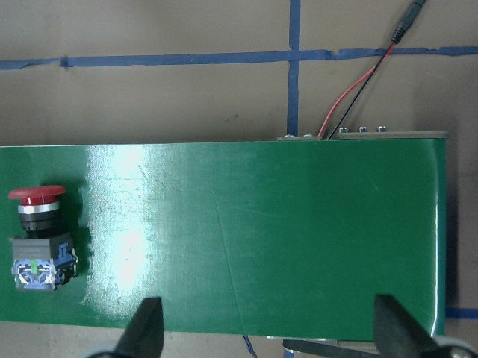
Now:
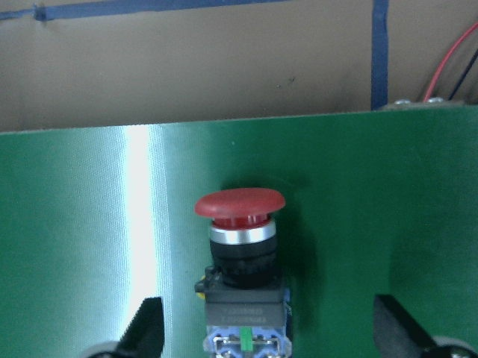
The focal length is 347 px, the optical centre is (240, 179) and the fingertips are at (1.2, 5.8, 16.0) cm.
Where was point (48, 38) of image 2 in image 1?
[68, 79]
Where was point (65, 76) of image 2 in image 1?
[78, 106]
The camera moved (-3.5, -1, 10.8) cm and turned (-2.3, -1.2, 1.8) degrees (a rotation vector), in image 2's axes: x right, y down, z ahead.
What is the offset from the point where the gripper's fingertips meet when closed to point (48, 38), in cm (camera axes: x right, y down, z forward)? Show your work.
Match in image 1: (68, 79)
Lens distortion: small
Without the rotation = (68, 79) rotated by (2.3, 1.2, -1.8) degrees = (72, 70)
Parallax in y = 70 - 38 = 32 px
Pixels from centre = 70 - 179 = -109 px
Depth = (focal length * move down - pixels from centre * move ahead) / parallax = (347 * (-1) - (-109) * 10.8) / 32 = (-347 - (-1177.2)) / 32 = 830.2 / 32 = 25.9 cm
Right of the camera = (x - centre x) * depth / focal length = (48 - 240) * 25.9 / 347 = -14.3 cm
Down from the camera = (y - centre y) * depth / focal length = (38 - 179) * 25.9 / 347 = -10.5 cm
From the fingertips = (right, down, depth) - fingertips = (-14.3, -10.5, 25.9) - (1.2, 5.8, 16.0) = (-15.5, -16.3, 9.9) cm
Between the fingers? no
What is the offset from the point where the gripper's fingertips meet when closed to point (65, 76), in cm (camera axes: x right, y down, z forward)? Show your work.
Match in image 1: (78, 106)
Lens distortion: small
Without the rotation = (78, 106) rotated by (2.3, 1.2, -1.8) degrees = (83, 97)
Parallax in y = 97 - 76 = 21 px
Pixels from centre = 97 - 179 = -82 px
Depth = (focal length * move down - pixels from centre * move ahead) / parallax = (347 * (-1) - (-82) * 10.8) / 21 = (-347 - (-885.6)) / 21 = 538.6 / 21 = 25.6 cm
Right of the camera = (x - centre x) * depth / focal length = (65 - 240) * 25.6 / 347 = -12.9 cm
Down from the camera = (y - centre y) * depth / focal length = (76 - 179) * 25.6 / 347 = -7.6 cm
From the fingertips = (right, down, depth) - fingertips = (-12.9, -7.6, 25.6) - (1.2, 5.8, 16.0) = (-14.1, -13.4, 9.6) cm
Between the fingers? no
